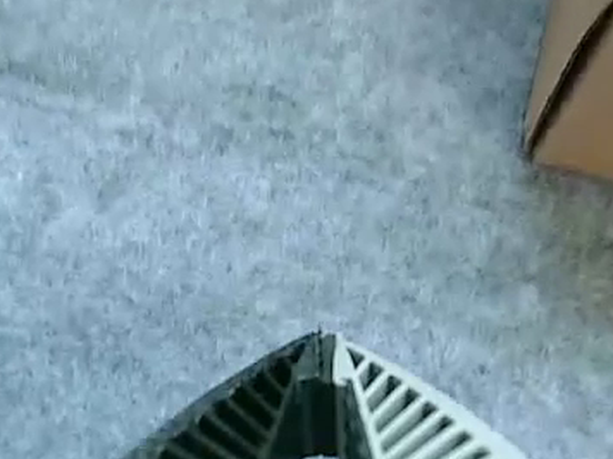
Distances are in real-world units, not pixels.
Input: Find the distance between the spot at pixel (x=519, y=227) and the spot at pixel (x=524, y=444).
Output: The vector from the spot at pixel (x=519, y=227) to the spot at pixel (x=524, y=444) has a length of 0.050 meters.
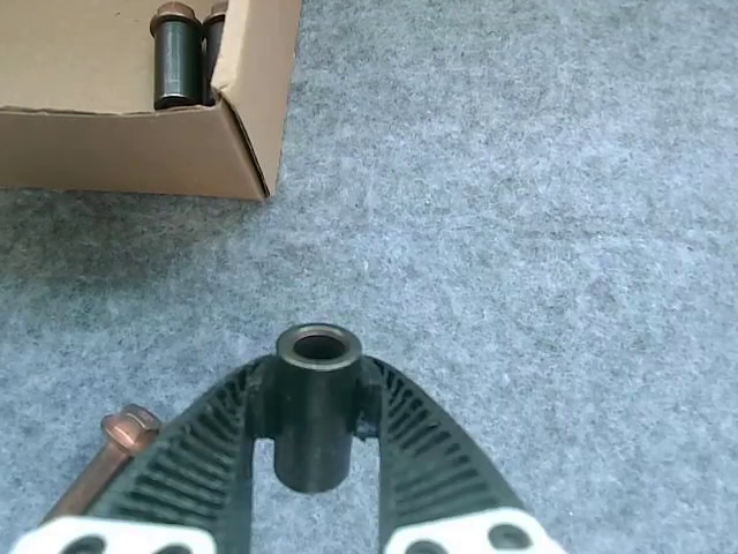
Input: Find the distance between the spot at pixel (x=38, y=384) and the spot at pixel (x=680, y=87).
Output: The vector from the spot at pixel (x=38, y=384) to the spot at pixel (x=680, y=87) has a length of 0.266 meters.
